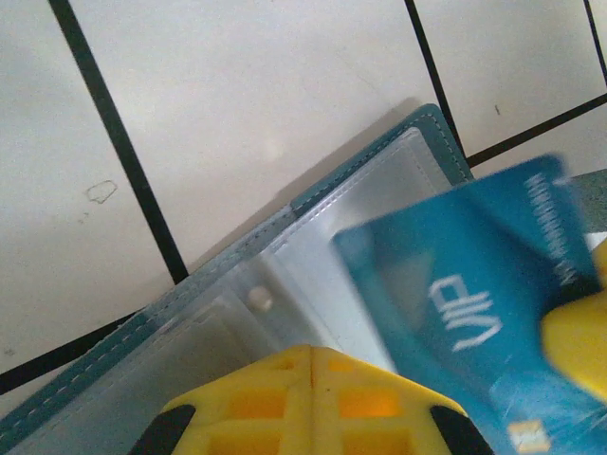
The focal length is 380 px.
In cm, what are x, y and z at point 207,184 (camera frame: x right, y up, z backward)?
(-2.4, 1.1, -9.4)

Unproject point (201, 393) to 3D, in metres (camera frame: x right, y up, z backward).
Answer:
(-0.018, -0.030, -0.068)

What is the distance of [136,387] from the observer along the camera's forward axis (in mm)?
80

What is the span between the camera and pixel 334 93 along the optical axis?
0.358 ft

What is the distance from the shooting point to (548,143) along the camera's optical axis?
0.15m

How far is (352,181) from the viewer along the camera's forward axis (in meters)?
0.11

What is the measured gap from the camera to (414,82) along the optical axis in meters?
0.12

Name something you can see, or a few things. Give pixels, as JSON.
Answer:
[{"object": "credit card", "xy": [465, 313]}]

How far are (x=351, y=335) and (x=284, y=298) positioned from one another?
0.02 metres

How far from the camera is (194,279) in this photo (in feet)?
0.29

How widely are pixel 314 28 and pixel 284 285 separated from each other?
7.4 cm

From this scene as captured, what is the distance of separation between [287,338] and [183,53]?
0.249 feet

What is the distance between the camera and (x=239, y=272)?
0.09 metres

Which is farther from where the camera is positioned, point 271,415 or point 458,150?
point 458,150

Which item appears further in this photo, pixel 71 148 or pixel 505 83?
pixel 505 83

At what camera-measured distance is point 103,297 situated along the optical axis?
0.08m

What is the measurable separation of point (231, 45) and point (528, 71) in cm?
11.8

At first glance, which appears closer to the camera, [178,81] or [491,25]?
[178,81]
